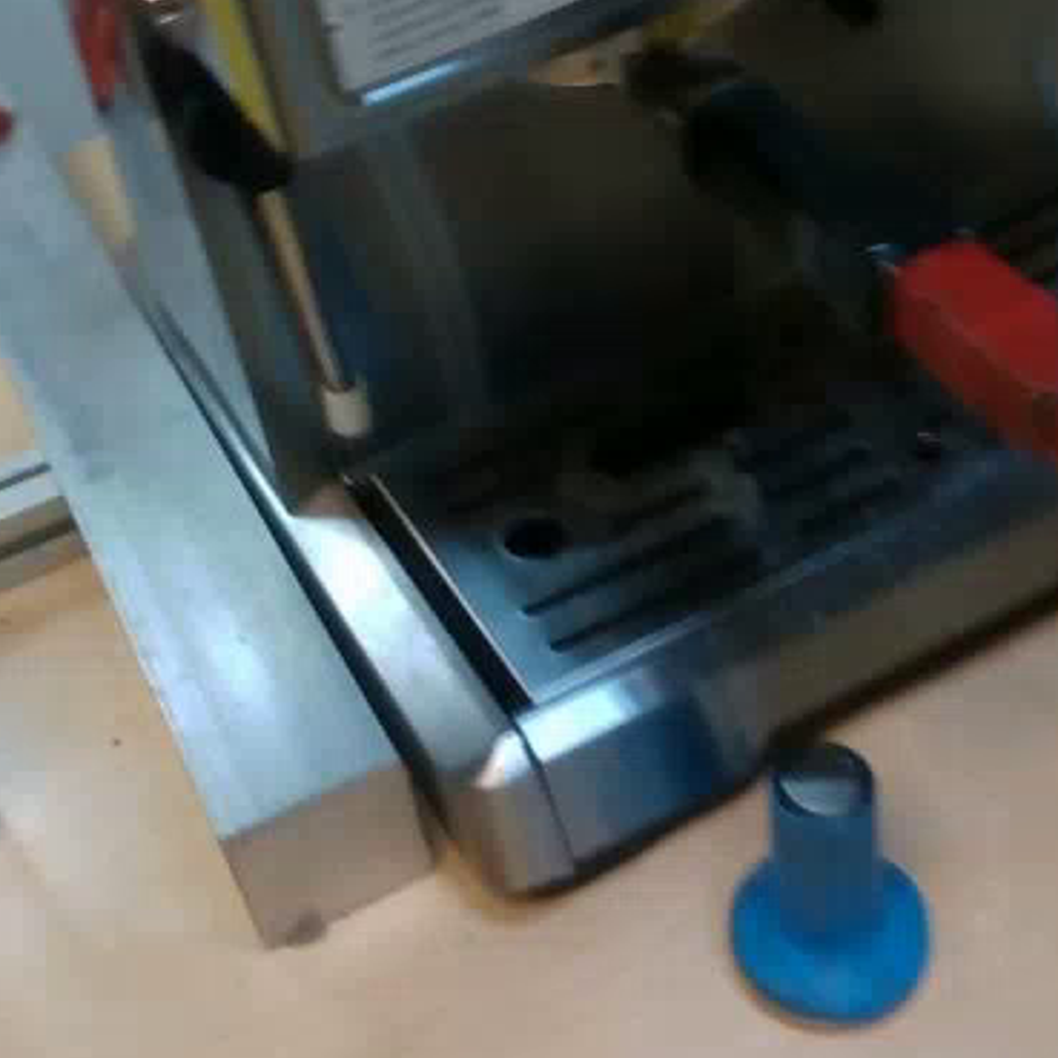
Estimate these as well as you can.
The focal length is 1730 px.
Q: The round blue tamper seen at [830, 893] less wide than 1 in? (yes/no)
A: No
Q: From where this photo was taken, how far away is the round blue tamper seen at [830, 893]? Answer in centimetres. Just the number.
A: 41.6
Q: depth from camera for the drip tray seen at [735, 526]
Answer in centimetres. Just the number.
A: 49.1
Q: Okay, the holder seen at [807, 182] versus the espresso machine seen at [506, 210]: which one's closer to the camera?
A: holder
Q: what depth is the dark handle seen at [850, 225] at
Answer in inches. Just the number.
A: 13.7
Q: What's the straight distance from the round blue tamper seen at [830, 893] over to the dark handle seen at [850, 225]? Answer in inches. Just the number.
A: 6.4
